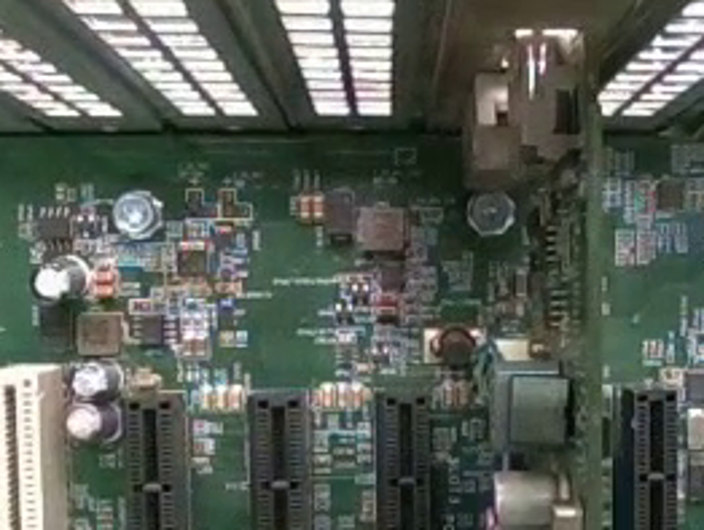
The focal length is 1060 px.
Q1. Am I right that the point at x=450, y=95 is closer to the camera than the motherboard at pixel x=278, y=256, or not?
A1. Yes

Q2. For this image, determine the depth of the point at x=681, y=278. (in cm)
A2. About 17.7 cm.

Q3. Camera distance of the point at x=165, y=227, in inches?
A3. About 7.1 in from the camera.

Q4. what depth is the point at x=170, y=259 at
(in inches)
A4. 7.1 in, roughly.

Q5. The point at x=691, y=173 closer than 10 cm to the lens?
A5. No

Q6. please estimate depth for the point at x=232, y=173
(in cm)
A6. Depth: 18.1 cm.

